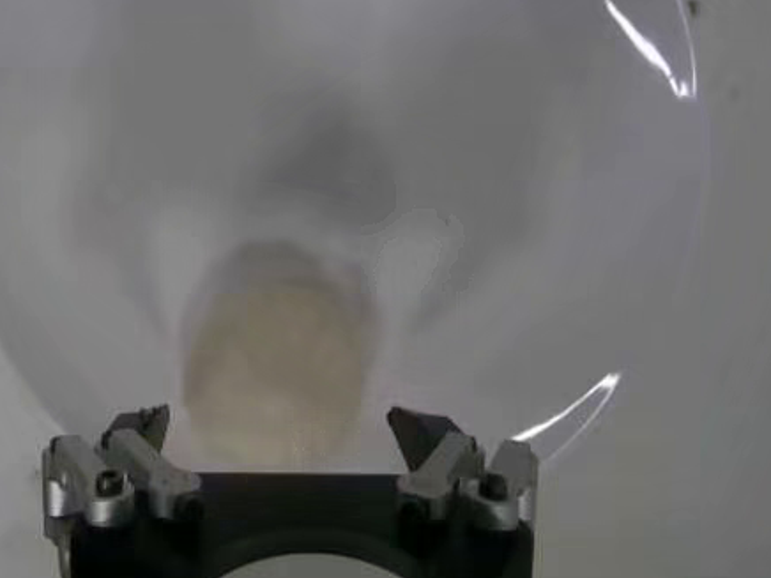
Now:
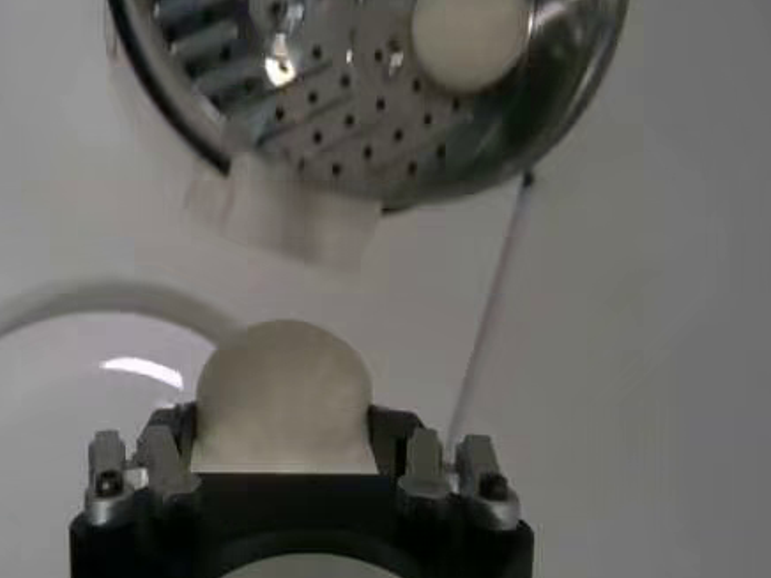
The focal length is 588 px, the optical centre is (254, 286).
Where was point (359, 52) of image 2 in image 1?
out of view
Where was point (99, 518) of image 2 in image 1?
on the gripper
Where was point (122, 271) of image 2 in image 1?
out of view
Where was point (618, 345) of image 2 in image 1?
out of view
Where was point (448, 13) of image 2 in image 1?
out of view
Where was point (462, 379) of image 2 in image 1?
out of view
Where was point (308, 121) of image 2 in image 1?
out of view
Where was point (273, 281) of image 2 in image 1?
out of view
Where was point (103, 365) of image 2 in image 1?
out of view
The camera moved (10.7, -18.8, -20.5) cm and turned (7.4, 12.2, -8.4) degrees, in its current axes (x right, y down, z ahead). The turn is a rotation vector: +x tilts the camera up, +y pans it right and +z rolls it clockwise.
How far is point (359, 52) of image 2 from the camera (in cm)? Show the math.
In image 1: out of view, so can't triangulate
Estimated depth ≈ 36.8 cm
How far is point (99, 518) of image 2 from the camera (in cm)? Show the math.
In image 1: it moves with the camera, so can't triangulate
Estimated depth ≈ 14.7 cm
